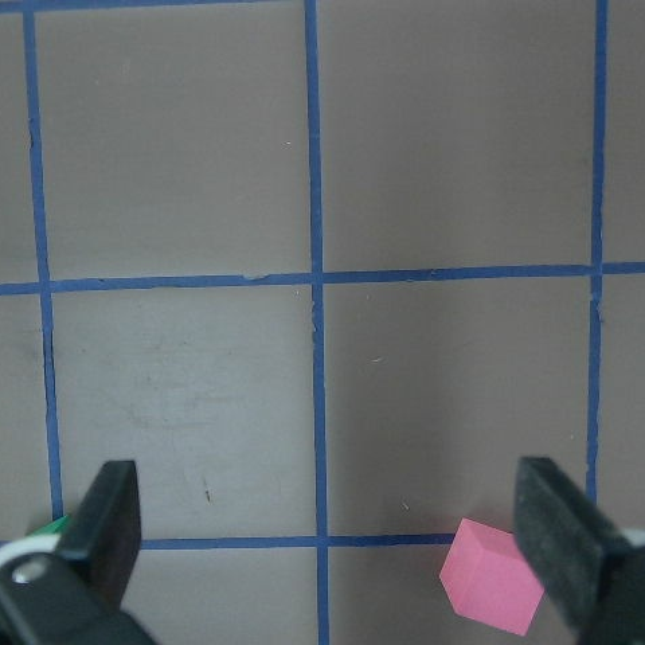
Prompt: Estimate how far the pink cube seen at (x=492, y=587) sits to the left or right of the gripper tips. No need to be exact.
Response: right 15cm

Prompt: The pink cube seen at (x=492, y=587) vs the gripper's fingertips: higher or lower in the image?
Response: lower

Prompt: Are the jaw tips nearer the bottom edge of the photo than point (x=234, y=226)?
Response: yes

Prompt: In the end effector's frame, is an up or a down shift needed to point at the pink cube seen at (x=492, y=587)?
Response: down

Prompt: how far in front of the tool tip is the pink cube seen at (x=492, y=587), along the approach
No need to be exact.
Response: 30cm

